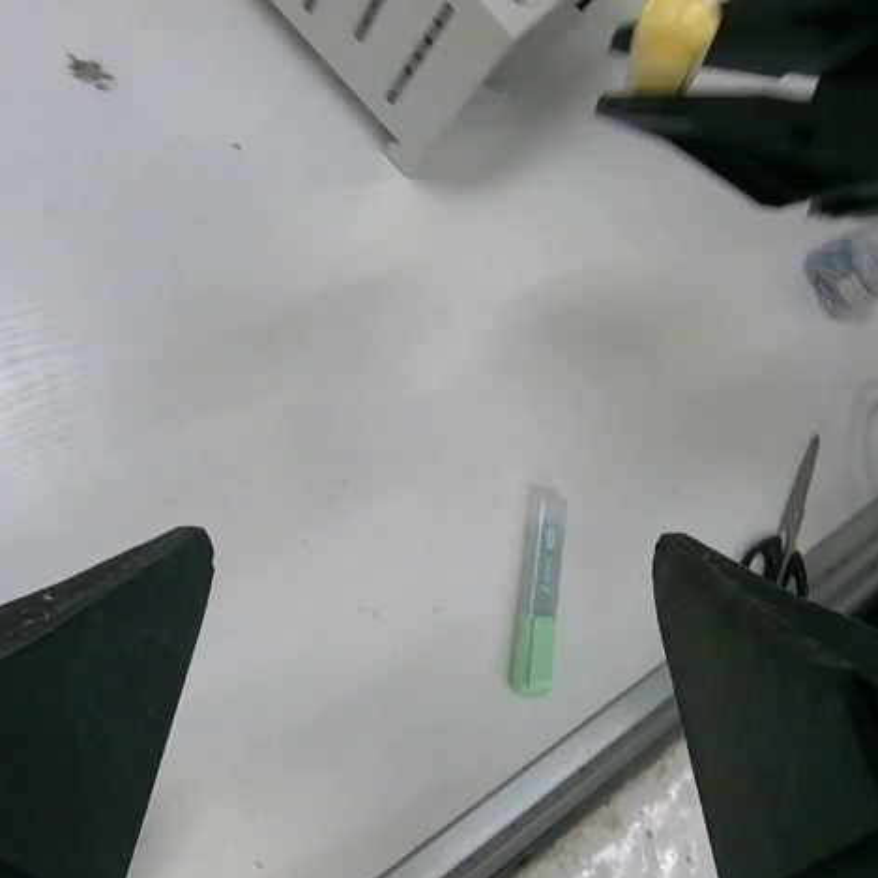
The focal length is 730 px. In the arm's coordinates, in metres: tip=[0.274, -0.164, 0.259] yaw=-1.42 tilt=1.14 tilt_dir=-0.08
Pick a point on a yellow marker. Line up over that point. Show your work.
Yellow marker: pixel (656, 70)
Going straight down, the gripper lands at: (223, 580)
Gap right in the image ≈ 0.091 m
Gap up in the image ≈ 0.162 m
Image right, in the arm's axes = (cos(yaw), sin(yaw)) = (cos(-1.42), sin(-1.42)) = (0.150, -0.989)
Image up, in the arm's axes = (-sin(yaw), cos(yaw)) = (0.989, 0.150)
Move = gap right * image right + gap up * image up = 0.091 * (0.150, -0.989) + 0.162 * (0.989, 0.150) = (0.174, -0.066) m
Goal = tip + move = (0.274, -0.164) + (0.174, -0.066) = (0.448, -0.230) m
Length of the move = sqrt(0.174^2 + (-0.066)^2) = 0.186 m
Lined up already (within 0.02 m)? 0.186 >= 0.02, so no
